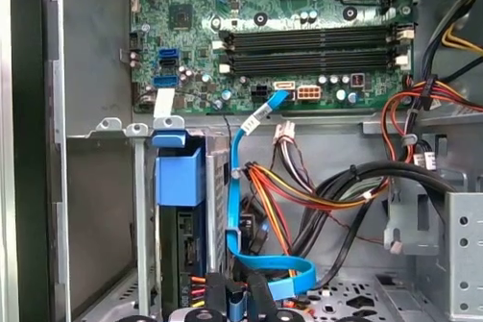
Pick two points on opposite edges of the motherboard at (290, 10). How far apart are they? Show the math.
Actual size: about 24.6 cm
Opposite edges: (131, 10), (415, 10)
Size in pixels = 415 - 131 = 284 px
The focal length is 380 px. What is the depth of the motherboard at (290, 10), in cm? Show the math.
Depth = focal length * actual size / size in pixels = 380 * 24.6 / 284 = 32.9 cm
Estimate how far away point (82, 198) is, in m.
0.27
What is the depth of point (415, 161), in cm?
28.9
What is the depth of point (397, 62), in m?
0.30
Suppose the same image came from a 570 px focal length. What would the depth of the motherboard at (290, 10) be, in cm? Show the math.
Depth = focal length * actual size / size in pixels = 570 * 24.6 / 284 = 49.4 cm
